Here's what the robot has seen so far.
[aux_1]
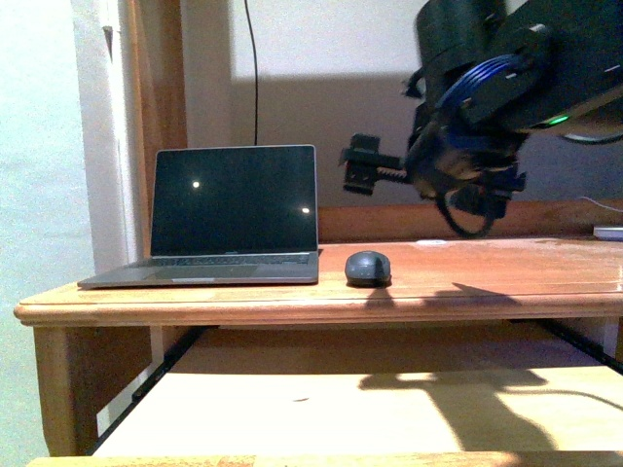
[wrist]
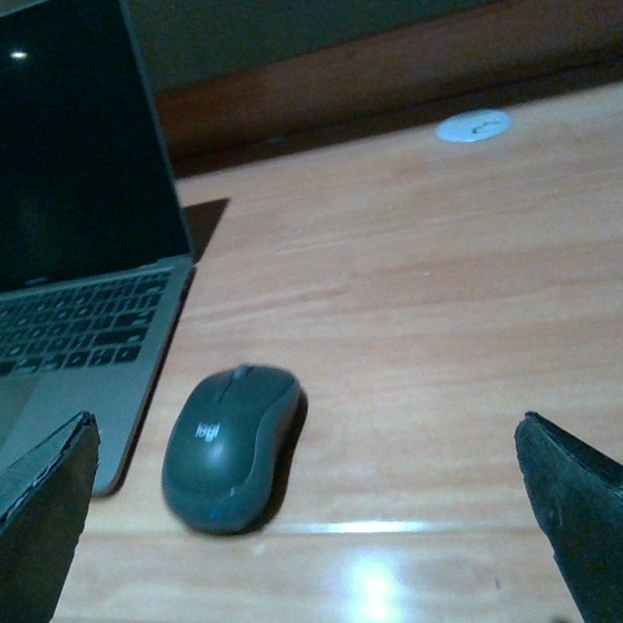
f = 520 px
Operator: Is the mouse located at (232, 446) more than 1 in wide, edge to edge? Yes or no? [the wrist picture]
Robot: Yes
